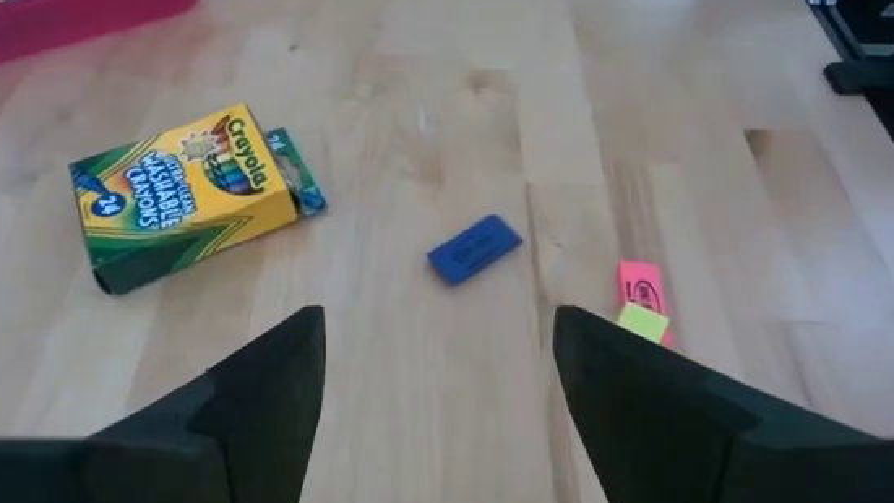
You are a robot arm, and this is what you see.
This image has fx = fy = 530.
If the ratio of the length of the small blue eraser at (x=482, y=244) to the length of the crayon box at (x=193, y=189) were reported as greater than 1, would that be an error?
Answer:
Yes
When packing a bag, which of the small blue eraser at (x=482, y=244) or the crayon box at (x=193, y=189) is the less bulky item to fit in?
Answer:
The small blue eraser
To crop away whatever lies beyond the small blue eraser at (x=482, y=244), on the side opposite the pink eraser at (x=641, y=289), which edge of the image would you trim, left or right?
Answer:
Left
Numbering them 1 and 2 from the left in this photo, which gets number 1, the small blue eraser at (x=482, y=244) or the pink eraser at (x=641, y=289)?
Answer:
The small blue eraser
